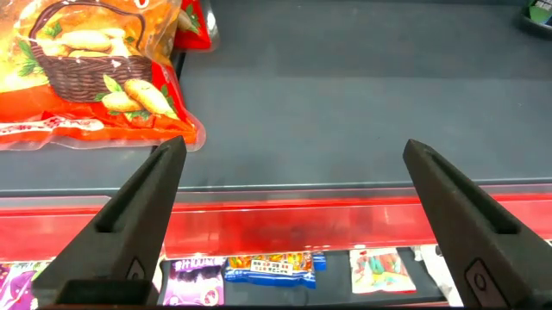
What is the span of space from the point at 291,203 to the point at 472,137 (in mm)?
162

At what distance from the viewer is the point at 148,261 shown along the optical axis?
0.287 ft

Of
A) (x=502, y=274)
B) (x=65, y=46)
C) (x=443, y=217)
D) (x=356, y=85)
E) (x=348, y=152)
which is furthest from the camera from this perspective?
(x=356, y=85)

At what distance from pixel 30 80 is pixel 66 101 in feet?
0.066

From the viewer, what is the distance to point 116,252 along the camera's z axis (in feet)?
0.228

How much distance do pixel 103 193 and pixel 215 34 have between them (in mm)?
180

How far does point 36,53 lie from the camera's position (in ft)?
0.528

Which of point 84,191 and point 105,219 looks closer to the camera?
point 105,219

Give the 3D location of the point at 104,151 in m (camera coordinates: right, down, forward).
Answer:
(-0.117, -0.005, 0.193)

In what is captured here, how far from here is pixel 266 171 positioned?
193 millimetres

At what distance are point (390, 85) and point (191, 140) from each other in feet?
0.613

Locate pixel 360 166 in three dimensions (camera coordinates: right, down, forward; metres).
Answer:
(0.061, 0.006, 0.202)

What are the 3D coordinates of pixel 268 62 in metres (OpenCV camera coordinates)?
(-0.007, -0.094, 0.274)

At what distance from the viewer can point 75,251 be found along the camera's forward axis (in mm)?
69

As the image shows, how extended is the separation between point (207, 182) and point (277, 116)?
80 mm

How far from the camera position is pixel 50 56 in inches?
6.37

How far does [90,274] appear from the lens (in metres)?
0.064

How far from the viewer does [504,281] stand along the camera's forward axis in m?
0.070

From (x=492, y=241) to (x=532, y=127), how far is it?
9.24 inches

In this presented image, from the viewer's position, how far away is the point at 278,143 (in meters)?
0.210

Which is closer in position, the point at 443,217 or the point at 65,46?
the point at 443,217

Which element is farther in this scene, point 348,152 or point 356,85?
point 356,85

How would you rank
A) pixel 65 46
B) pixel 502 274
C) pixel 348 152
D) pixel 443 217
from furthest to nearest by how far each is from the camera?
pixel 348 152 → pixel 65 46 → pixel 443 217 → pixel 502 274
